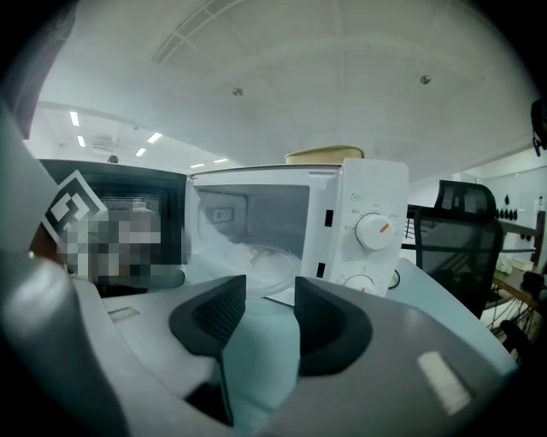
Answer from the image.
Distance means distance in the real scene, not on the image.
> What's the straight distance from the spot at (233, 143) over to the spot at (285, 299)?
397.1 cm
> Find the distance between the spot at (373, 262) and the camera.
13.5 cm
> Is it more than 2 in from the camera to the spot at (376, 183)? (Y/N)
Y
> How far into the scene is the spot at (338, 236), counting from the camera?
15.5 cm
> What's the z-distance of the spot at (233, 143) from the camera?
334.9 cm
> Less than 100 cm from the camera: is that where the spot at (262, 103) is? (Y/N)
N
